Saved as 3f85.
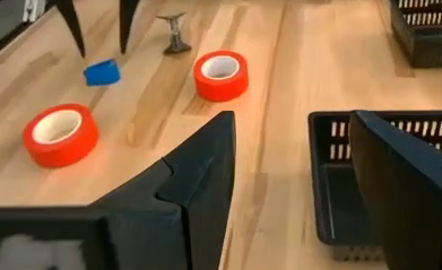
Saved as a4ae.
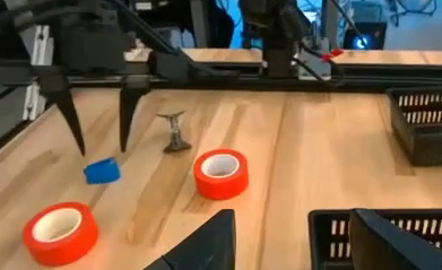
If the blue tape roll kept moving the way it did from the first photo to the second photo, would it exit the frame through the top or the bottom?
the bottom

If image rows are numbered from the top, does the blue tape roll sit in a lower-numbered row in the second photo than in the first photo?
no

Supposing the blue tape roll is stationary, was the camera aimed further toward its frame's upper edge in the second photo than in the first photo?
yes

